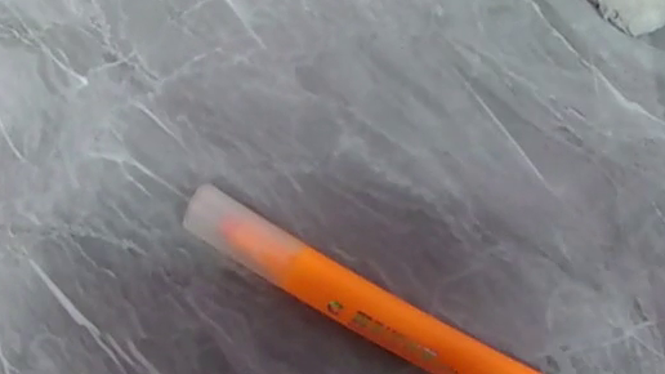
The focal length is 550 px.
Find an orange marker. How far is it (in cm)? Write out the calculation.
Position in the image: (362, 306)
Opposite edges: (359, 335), (385, 290)
Size in the image = √((385 − 359)² + (335 − 290)²) = 52 px
Physical size ≈ 1.5 cm
Distance = focal length × physical size ÷ size in the image = 550 × 1.5 ÷ 52 = 15.9 cm
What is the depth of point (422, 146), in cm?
19.9
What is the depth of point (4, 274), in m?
0.126
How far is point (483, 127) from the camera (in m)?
0.213
